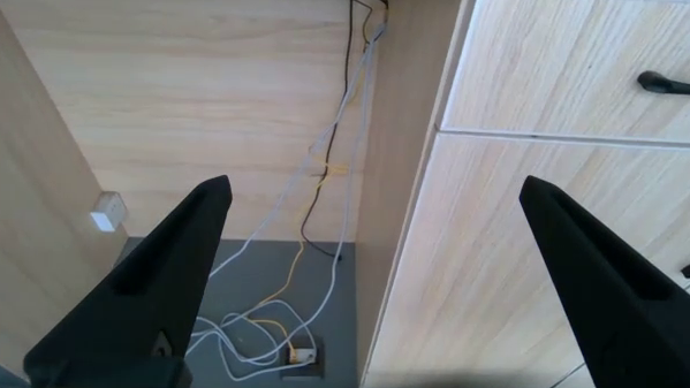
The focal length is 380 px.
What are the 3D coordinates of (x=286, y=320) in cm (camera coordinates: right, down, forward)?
(-16.2, 35.3, 108.2)

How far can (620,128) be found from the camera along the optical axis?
0.353m

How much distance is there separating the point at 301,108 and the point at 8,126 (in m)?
0.587

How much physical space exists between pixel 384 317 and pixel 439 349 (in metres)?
0.157

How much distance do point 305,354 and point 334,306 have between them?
0.495 ft

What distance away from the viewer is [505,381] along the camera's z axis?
800 mm

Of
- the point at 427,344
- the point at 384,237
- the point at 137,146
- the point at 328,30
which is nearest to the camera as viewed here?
the point at 384,237

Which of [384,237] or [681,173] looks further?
[384,237]

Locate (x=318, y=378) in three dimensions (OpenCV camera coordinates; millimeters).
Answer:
(-67, 471, 990)

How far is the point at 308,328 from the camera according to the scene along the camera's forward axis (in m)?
1.068

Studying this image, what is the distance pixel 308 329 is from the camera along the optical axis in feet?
3.477

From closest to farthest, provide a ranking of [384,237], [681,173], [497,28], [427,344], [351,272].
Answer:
[497,28]
[681,173]
[384,237]
[427,344]
[351,272]

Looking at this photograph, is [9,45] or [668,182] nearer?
[668,182]

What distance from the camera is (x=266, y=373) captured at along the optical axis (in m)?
0.995

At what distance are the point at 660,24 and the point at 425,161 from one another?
0.203m

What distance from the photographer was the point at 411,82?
0.457 metres

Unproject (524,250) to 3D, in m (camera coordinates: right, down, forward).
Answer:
(0.223, 0.071, 0.483)

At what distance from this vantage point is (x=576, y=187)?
0.407 meters

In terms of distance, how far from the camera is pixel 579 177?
397mm

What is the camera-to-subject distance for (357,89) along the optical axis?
868mm

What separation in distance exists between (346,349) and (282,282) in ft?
0.874

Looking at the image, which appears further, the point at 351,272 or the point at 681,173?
the point at 351,272

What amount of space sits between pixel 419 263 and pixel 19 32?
0.918 m
